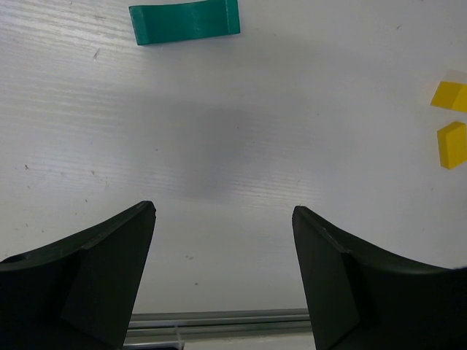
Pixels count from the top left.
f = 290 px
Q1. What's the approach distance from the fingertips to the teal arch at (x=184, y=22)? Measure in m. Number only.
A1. 0.133

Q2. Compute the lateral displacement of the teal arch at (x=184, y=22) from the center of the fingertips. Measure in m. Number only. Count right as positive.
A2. -0.030

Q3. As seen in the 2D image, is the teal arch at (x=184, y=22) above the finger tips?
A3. yes

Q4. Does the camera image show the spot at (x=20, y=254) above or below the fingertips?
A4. below

